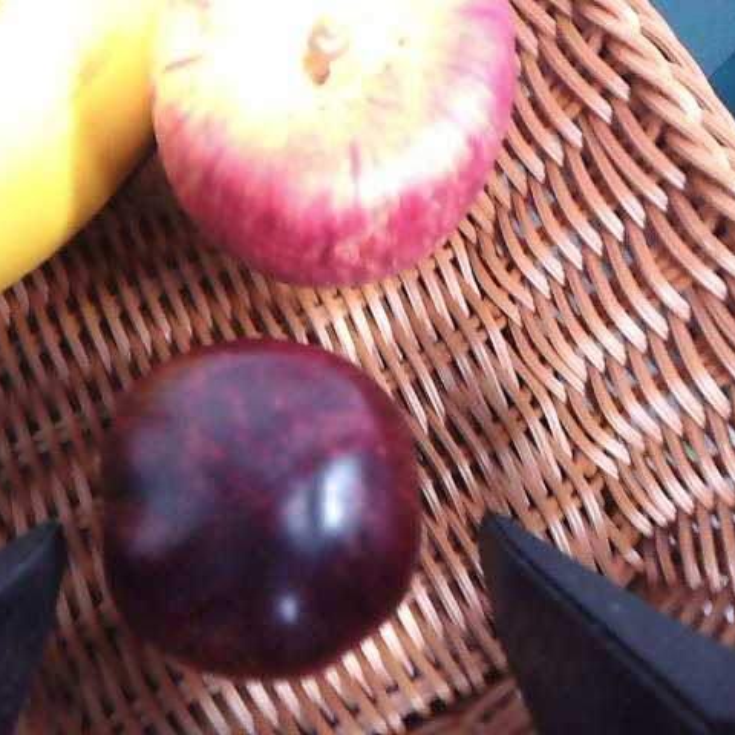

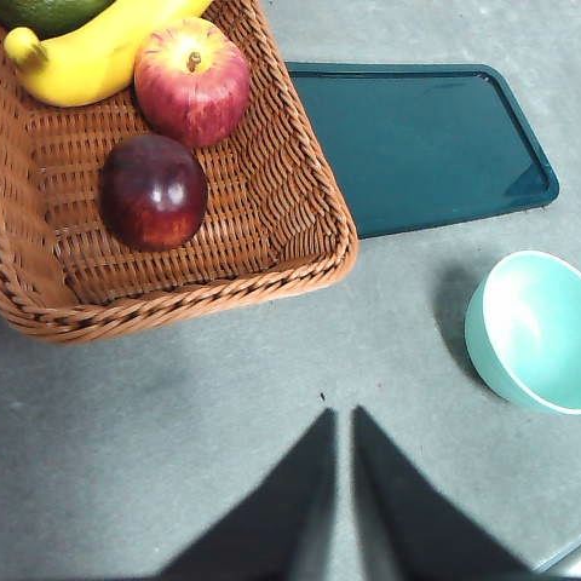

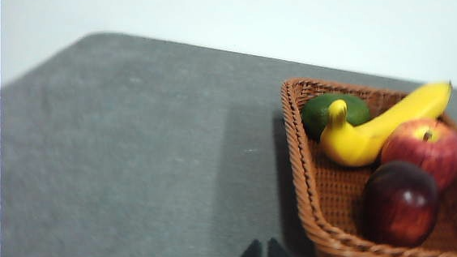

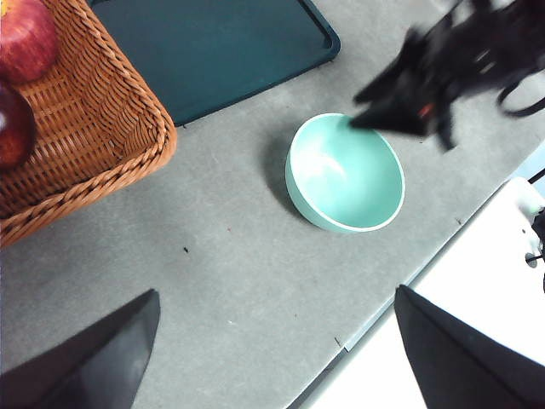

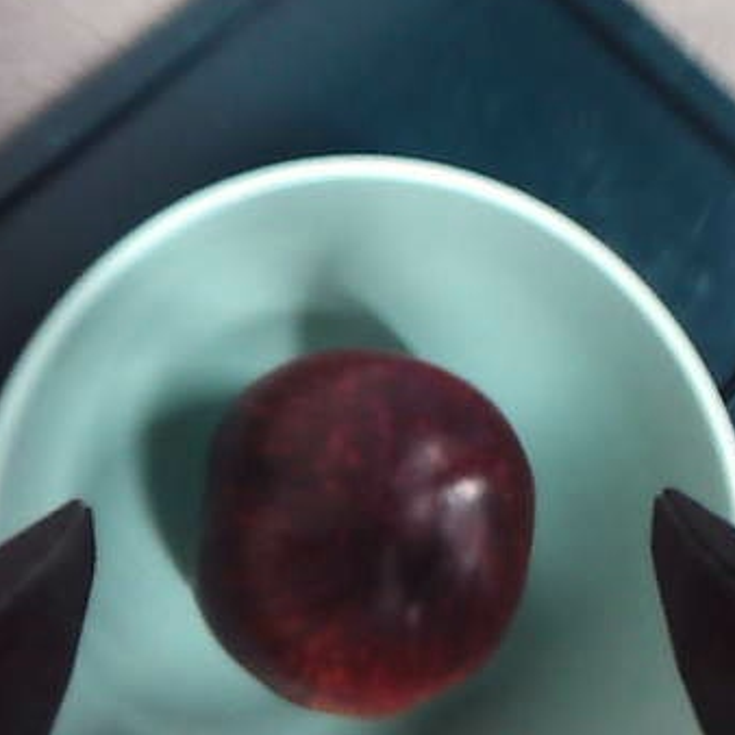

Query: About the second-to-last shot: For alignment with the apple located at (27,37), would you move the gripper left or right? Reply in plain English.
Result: My answer: left.
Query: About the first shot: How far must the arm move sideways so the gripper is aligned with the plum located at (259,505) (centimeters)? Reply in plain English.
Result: Probably 0.3 centimetres left.
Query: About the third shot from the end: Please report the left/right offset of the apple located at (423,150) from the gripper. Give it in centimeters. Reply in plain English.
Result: Estimate: 13.8 centimetres right.
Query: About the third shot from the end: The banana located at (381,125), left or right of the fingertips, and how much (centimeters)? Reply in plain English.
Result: Roughly 12.0 centimetres right for the banana located at (381,125).
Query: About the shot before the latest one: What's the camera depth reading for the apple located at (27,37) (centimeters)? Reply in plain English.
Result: Maybe 27.6 centimetres.
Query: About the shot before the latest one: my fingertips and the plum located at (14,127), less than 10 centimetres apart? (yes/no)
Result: No
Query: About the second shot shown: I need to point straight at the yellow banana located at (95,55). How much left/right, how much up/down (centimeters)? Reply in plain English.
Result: Move the gripper 14.9 centimetres left and 8.8 centimetres up.
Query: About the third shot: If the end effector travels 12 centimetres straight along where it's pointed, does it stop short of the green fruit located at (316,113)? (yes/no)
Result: Yes
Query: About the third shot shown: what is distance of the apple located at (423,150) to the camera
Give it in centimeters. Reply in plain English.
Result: Depth: 32.5 centimetres.
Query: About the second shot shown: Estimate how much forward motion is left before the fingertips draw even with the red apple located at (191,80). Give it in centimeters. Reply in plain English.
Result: 24.3 centimetres ahead.
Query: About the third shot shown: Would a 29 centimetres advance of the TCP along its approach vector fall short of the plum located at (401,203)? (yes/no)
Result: No
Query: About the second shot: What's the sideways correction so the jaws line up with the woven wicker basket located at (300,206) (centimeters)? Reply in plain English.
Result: 3.0 centimetres left or so.
